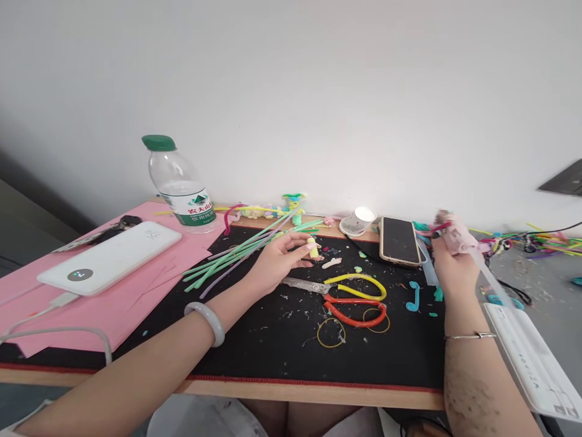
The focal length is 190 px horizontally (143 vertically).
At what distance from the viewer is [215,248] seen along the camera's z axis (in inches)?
15.53

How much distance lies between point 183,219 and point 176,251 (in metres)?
0.08

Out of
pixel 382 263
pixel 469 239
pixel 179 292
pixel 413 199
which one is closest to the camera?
pixel 469 239

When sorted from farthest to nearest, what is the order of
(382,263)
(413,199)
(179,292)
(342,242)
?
1. (413,199)
2. (342,242)
3. (382,263)
4. (179,292)

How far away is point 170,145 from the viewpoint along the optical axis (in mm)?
294

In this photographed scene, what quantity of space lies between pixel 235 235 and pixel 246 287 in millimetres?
183

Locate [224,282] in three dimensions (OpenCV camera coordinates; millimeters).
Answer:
(-103, 138, 337)

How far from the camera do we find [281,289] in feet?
1.05

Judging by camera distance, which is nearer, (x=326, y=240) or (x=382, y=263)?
(x=382, y=263)

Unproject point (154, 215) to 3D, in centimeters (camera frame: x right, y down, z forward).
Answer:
(-28.0, -0.8, 46.6)

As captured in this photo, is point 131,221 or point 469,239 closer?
point 469,239

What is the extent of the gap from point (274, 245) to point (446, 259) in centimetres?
26.5

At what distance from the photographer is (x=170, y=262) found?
1.212 feet

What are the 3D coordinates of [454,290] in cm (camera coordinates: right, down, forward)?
(22.9, 13.5, 23.0)

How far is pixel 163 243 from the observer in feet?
1.23

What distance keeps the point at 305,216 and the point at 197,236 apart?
0.24 metres

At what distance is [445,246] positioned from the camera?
0.848 feet

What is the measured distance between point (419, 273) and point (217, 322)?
0.35m

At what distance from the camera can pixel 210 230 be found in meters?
0.43

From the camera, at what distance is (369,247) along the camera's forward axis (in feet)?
1.29

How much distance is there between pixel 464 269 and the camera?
234 mm

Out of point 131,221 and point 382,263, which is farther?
point 131,221

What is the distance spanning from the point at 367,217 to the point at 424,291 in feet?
0.69
